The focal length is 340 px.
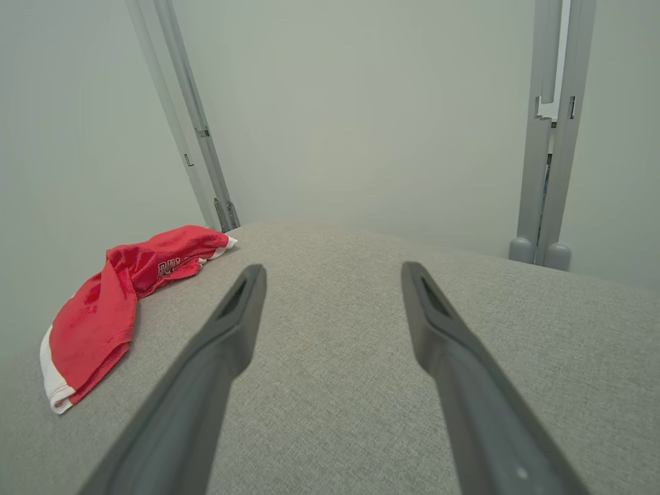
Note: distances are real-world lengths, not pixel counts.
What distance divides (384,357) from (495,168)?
0.529 m

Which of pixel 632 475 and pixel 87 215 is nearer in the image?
pixel 632 475

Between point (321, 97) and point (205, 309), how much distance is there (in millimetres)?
643

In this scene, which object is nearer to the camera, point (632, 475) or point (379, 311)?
point (632, 475)

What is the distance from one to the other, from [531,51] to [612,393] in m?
0.546

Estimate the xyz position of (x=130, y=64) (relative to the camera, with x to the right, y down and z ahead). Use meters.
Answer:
(-0.490, -0.451, 0.806)

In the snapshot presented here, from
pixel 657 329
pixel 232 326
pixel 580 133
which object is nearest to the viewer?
pixel 232 326

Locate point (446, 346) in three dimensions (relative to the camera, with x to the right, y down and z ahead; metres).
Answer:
(0.028, 0.024, 0.081)

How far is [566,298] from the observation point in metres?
0.330

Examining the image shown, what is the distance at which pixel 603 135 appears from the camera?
539 mm

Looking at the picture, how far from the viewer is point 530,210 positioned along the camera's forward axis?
662mm

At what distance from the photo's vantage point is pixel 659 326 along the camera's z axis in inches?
11.04

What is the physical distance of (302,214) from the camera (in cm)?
108.7

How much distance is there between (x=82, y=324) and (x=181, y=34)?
1058 mm

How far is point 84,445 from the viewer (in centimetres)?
27.8

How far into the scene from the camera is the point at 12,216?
0.700 m

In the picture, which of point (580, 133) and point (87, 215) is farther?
point (87, 215)

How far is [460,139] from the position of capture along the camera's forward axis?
0.685m

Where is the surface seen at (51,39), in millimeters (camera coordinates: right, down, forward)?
(-595, -446, 682)

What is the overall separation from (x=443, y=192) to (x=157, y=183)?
74.2 centimetres

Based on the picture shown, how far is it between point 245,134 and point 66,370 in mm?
907

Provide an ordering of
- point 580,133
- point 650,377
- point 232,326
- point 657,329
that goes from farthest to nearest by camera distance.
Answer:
point 580,133, point 657,329, point 650,377, point 232,326

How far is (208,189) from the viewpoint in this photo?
1.290m
